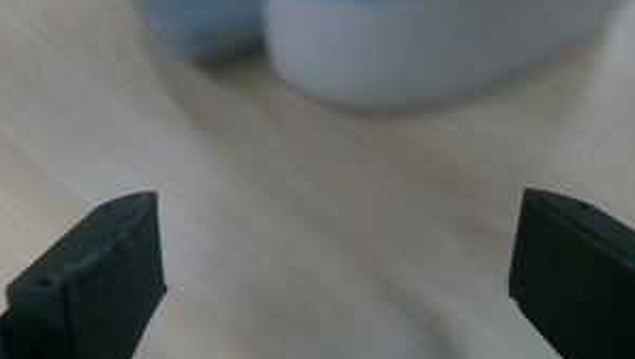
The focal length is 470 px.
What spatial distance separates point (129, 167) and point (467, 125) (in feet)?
0.394

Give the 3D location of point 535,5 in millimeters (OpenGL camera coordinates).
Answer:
(71, 57, -156)

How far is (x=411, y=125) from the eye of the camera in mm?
170

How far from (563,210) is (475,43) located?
9.2 cm

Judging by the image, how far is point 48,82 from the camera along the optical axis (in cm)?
17.4

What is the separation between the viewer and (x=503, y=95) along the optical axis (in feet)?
0.590

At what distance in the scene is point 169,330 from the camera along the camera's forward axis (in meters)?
0.126

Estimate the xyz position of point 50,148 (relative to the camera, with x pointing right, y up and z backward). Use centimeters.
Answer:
(-9.4, 1.1, -15.8)

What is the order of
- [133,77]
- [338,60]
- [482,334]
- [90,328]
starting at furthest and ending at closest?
[133,77] > [338,60] > [482,334] > [90,328]

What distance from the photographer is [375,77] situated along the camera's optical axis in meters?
0.159

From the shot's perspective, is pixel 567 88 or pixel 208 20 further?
pixel 567 88

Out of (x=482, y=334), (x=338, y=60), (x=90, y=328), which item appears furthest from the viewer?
(x=338, y=60)

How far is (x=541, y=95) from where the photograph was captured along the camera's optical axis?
0.181 m

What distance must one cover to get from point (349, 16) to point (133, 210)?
92 millimetres

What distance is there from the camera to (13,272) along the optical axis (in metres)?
0.133

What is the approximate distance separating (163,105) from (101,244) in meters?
0.111

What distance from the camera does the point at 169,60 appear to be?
183mm

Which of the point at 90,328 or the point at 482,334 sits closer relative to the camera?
the point at 90,328

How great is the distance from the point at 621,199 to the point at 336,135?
9.6 cm

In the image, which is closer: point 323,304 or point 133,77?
point 323,304

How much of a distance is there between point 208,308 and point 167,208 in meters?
0.037

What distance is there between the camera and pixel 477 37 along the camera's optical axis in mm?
156

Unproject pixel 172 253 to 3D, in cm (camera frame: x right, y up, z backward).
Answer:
(-4.4, -2.2, -13.9)
